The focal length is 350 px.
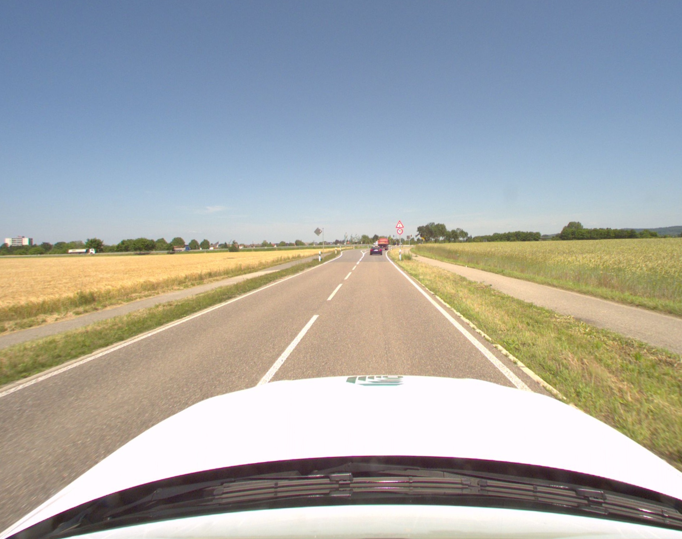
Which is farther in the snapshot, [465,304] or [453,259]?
[453,259]

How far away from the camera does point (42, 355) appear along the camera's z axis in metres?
5.93

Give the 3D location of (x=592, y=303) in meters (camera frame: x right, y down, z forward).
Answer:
(7.46, 1.01, 9.83)

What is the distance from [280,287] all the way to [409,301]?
5771 millimetres

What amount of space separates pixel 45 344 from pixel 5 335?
4911 millimetres

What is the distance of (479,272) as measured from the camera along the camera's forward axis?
20398 millimetres

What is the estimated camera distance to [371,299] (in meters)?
9.63

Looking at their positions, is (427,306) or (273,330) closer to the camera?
(273,330)

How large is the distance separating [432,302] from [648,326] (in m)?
4.58

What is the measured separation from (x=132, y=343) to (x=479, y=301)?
763 cm

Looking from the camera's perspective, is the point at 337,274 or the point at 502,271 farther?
the point at 502,271

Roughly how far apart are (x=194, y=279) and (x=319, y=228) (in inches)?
566

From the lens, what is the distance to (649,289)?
11.1 meters

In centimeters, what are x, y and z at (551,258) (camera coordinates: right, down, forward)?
(1161, -56, 1830)

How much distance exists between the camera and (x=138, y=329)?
7.27 m

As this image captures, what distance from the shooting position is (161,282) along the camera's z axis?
19.9m

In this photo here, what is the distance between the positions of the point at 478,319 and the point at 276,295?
638cm

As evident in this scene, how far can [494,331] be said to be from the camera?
5.94 metres

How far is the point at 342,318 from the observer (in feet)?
23.9

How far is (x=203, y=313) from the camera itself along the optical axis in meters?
8.61

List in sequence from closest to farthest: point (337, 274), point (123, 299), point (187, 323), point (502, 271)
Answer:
point (187, 323) < point (123, 299) < point (337, 274) < point (502, 271)

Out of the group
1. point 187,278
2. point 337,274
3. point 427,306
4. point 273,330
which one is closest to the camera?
point 273,330

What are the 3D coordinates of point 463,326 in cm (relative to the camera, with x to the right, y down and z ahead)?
(226, 102, 632)
